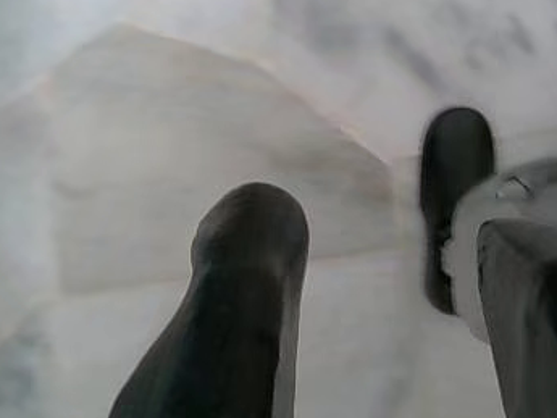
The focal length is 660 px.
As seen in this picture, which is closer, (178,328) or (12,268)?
(178,328)

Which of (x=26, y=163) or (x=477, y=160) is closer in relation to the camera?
(x=477, y=160)

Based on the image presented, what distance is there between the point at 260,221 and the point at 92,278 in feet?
1.938

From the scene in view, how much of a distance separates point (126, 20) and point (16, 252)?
0.808 feet

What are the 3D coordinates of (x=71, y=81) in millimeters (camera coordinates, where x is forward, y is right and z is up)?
(635, -193, 120)

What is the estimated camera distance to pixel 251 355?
0.210 feet

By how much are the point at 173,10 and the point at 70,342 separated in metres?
0.334

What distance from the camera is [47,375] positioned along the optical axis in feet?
2.190

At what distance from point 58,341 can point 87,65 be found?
26.7cm

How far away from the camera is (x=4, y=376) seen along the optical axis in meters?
0.673

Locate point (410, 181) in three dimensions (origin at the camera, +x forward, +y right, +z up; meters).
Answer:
(0.606, 0.124, 0.026)

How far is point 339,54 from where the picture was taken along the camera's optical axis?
602mm

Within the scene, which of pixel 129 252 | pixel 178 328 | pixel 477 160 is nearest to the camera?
pixel 178 328

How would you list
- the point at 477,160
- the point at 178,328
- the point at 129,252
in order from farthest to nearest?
the point at 129,252, the point at 477,160, the point at 178,328

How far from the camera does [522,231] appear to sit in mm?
89

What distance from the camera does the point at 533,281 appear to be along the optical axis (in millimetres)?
76

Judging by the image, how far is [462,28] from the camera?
58.6cm

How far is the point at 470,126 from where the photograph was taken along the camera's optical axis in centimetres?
57.8

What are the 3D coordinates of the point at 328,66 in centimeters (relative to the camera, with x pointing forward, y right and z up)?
(60.4, 4.7, 13.2)

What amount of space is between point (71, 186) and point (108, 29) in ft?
0.498

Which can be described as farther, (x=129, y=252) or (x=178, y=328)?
(x=129, y=252)

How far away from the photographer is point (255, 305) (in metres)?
0.070

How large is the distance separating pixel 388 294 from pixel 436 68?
0.217m
